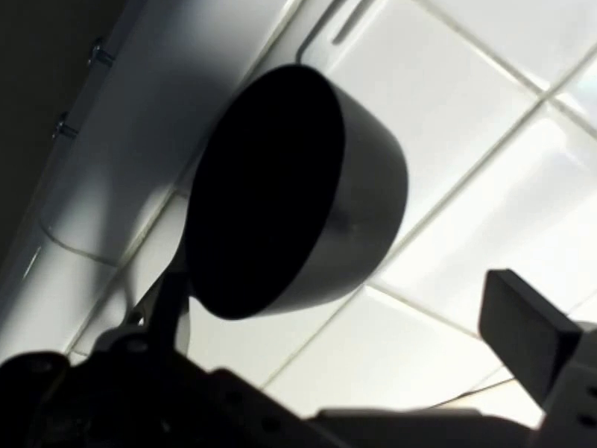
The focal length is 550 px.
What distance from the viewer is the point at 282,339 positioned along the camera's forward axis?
289mm

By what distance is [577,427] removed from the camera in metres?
0.089

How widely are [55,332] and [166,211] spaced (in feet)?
0.304

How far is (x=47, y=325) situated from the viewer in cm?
25.7

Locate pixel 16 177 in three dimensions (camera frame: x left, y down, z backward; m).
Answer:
(0.662, -0.111, -1.220)

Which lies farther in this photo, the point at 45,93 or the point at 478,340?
the point at 45,93

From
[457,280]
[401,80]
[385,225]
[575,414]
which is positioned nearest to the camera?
[575,414]

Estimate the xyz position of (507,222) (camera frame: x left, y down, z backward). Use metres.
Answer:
(-0.095, -0.001, -0.264)

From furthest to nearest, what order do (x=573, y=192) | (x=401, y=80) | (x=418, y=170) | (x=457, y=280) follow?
(x=457, y=280)
(x=573, y=192)
(x=418, y=170)
(x=401, y=80)

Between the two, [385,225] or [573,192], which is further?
[573,192]

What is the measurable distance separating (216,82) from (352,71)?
5.1 cm

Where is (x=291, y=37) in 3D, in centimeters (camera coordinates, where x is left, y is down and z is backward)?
(0.3, -6.6, -19.5)

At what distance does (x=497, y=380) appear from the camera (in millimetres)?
337

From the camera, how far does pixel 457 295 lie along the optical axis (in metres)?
0.289

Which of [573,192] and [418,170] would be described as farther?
[573,192]

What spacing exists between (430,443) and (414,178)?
161mm

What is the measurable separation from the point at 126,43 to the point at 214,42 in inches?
1.37

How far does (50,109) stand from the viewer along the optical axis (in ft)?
3.752

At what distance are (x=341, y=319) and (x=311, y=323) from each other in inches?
0.61

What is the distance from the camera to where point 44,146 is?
118.7 centimetres

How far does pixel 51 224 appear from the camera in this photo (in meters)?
0.226

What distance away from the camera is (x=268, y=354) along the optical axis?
0.295m
